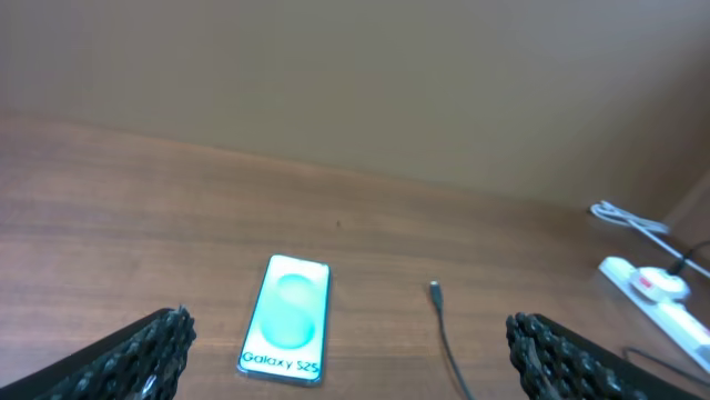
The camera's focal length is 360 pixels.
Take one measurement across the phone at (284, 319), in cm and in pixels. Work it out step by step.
Real size ≈ 6.8 cm
Edges: (253, 313), (325, 327)
Size in pixels = √((325 - 253)² + (327 - 313)²) = 73 px
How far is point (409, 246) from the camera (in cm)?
51.3
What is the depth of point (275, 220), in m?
0.475
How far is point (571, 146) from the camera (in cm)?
73.7
